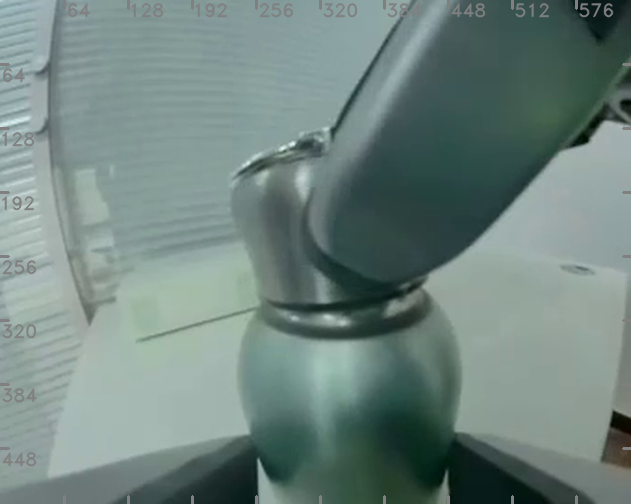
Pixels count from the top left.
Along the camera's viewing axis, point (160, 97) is 19.0 inches out.
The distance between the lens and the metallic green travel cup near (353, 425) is 2.0 inches.
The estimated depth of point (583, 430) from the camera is 3.9 inches.
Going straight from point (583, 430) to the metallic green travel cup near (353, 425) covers 6.8 inches.
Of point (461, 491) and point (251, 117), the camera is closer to point (461, 491).
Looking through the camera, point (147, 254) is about 19.9 inches away.
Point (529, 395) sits 5.5 inches from the camera.
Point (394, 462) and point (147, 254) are 22.4 inches apart.
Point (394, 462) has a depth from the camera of 2.0 inches.
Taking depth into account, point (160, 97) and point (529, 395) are 26.6 inches apart.
